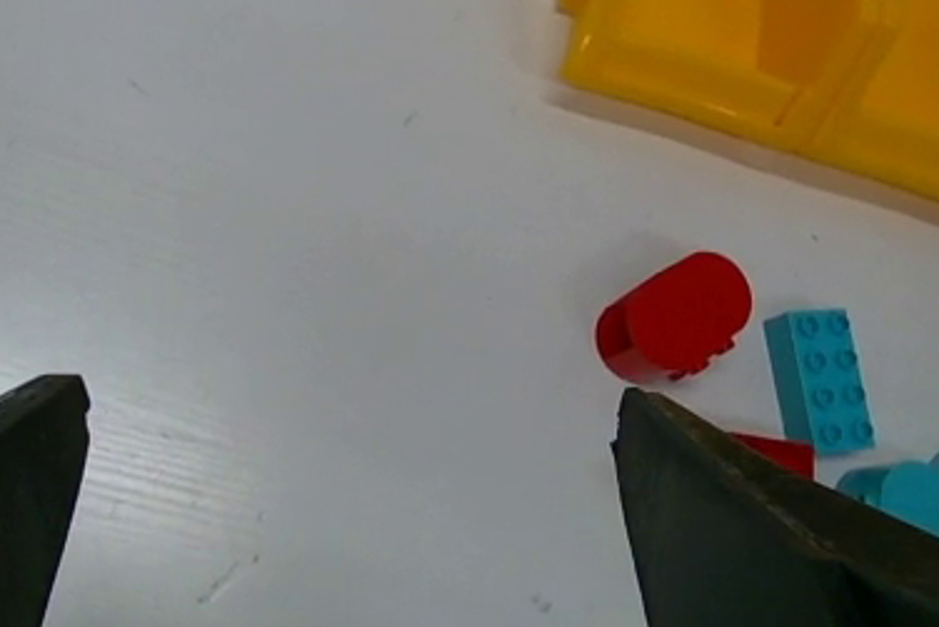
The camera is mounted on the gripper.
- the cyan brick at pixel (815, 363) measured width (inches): 1.4
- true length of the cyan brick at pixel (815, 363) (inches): 2.5
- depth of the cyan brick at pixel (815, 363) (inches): 16.9
